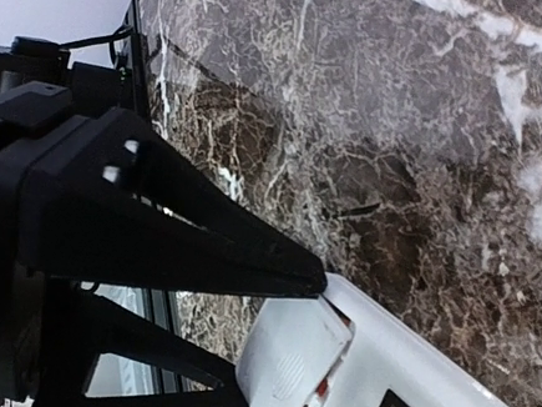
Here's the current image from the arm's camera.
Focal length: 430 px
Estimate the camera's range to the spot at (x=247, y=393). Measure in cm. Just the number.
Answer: 13.3
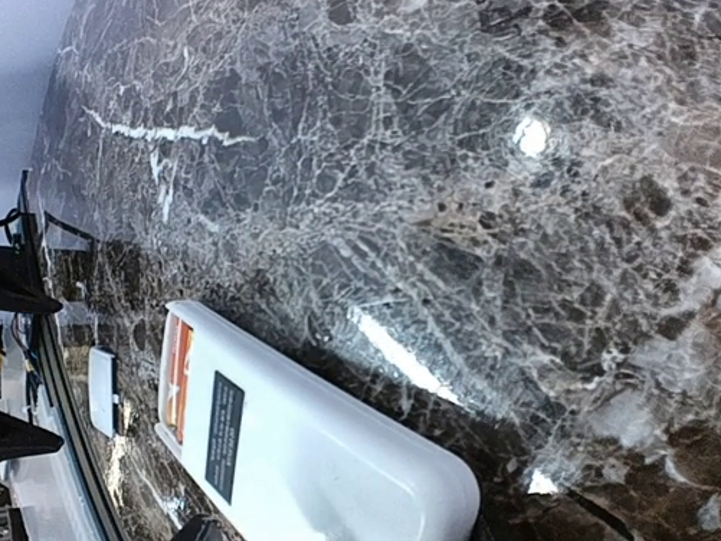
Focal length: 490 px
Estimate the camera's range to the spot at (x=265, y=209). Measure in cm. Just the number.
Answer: 15.4
